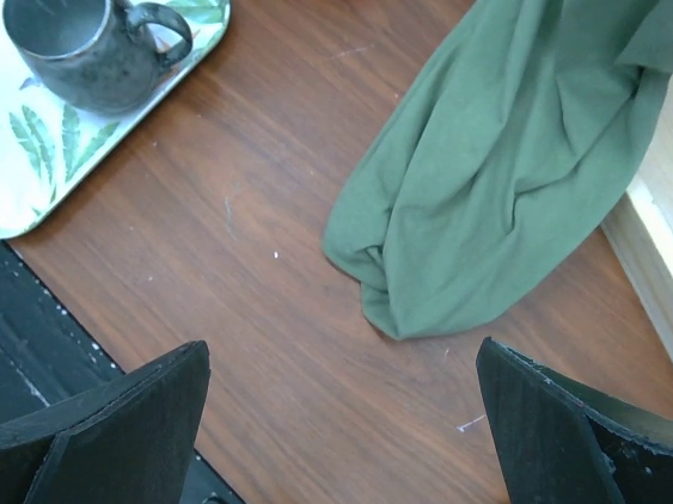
**What's the camera depth reading for the leaf-print tray at (24, 146)?**
41.9cm

**What's the approach-axis offset to the grey cup from the fingertips?**
26.7cm

**Relative to the gripper, is the leaf-print tray at (24, 146) on the left? Reply YES or NO.**
YES

